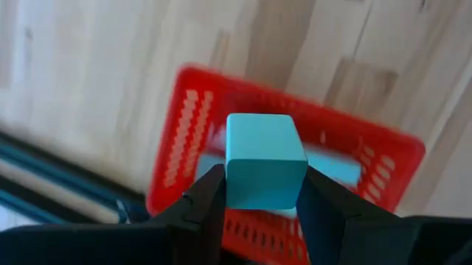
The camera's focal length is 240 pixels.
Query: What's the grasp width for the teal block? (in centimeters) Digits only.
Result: 2.9
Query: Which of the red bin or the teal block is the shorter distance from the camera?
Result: teal block
